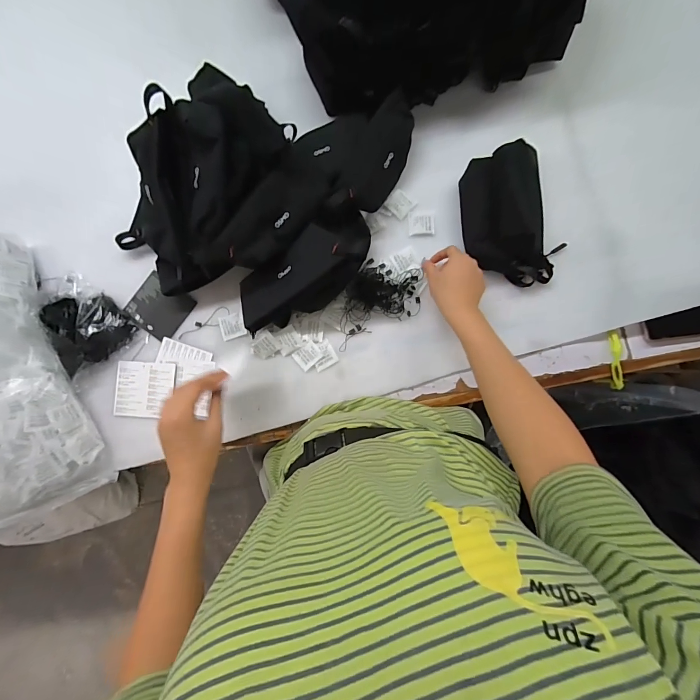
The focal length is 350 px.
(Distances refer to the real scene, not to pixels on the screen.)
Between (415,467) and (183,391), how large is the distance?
0.882ft

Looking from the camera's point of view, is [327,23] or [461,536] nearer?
[461,536]

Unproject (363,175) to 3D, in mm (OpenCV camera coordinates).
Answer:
(20, -255, 515)

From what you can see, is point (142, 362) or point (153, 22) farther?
point (153, 22)

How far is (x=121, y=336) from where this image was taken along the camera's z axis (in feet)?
1.906

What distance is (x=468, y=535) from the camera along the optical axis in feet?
0.689

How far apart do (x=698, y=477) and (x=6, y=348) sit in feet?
4.065

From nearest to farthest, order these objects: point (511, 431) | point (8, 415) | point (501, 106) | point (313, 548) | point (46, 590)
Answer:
point (313, 548), point (511, 431), point (8, 415), point (501, 106), point (46, 590)

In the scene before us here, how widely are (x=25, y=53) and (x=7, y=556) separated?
5.309 ft

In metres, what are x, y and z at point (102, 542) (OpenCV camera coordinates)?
(-0.968, 0.751, 1.380)

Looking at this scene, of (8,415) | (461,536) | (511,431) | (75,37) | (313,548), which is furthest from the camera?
(75,37)

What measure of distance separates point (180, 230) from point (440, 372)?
1.460 feet

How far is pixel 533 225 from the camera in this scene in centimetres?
52.8

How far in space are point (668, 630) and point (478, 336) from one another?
30.2 cm

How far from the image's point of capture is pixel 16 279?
563mm

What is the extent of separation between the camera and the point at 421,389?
567 millimetres

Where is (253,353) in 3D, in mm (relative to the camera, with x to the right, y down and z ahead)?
(-157, 5, 576)

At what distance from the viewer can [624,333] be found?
0.556 m

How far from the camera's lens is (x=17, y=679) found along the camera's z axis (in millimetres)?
1441

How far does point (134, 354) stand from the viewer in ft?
1.930

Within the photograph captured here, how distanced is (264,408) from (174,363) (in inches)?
6.70

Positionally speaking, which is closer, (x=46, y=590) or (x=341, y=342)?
(x=341, y=342)

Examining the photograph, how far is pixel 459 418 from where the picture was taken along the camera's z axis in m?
0.503
